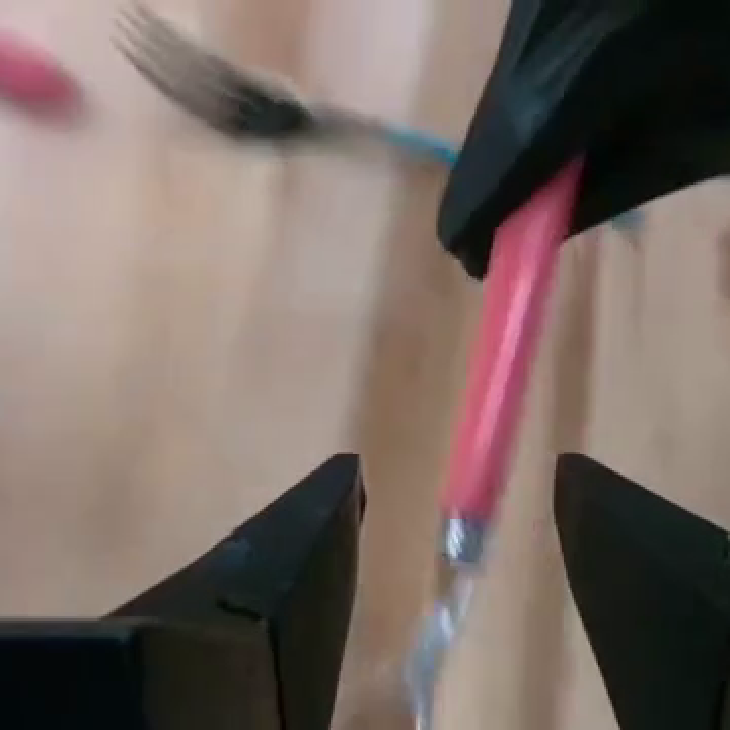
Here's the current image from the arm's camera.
Question: Let me know the length of the pink fork handle at 534,232. Answer in metres.
Answer: 0.071

Question: How wide should I open the fingers to get around the pink fork handle at 534,232? Answer in metres.
Answer: 0.012

Question: Give the depth of the pink fork handle at 534,232 relative to the camera. Answer in metres.
Answer: 0.142

